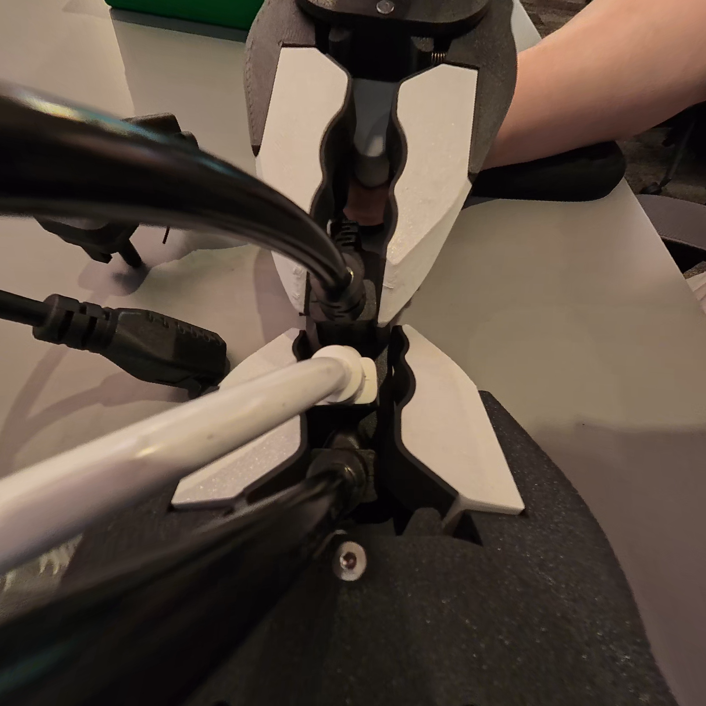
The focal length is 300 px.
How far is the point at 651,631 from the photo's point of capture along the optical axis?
0.13 metres

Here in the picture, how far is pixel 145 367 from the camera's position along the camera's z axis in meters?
0.12

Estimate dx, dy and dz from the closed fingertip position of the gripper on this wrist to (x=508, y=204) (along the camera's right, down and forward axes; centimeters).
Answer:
(12.2, -10.7, 8.7)

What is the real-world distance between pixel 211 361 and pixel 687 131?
2190 millimetres

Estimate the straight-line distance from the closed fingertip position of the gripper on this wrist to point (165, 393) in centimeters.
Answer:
9.8

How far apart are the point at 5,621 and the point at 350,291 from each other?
0.08 metres

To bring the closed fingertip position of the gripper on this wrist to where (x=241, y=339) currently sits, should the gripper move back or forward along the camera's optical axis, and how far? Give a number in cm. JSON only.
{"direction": "forward", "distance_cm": 2.1}

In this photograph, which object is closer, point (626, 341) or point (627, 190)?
point (626, 341)

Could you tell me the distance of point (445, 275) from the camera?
0.20 m

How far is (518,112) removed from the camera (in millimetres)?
198

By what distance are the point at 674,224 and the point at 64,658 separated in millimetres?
638

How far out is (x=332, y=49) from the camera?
10.8cm

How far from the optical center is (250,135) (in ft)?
0.33

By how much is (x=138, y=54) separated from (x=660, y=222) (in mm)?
628

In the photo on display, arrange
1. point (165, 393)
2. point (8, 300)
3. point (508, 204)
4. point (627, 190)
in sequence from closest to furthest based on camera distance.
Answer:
point (8, 300), point (165, 393), point (508, 204), point (627, 190)

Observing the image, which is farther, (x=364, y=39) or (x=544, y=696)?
(x=364, y=39)

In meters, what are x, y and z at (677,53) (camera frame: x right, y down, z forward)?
(0.213, -0.196, 0.194)

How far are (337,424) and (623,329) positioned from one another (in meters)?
0.21

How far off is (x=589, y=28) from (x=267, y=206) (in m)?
0.29

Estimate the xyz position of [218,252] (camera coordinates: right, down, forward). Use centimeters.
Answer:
(-8.5, -6.4, 18.7)

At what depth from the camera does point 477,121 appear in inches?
3.87

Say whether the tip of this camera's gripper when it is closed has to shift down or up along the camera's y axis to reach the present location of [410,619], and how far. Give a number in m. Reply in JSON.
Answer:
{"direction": "down", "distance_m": 0.047}

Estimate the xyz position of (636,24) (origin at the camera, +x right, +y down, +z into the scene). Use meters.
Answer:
(0.180, -0.208, 0.188)

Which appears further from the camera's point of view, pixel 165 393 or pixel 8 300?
pixel 165 393

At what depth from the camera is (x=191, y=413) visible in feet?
0.13

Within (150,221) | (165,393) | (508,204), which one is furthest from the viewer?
(508,204)

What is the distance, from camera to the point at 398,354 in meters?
0.12
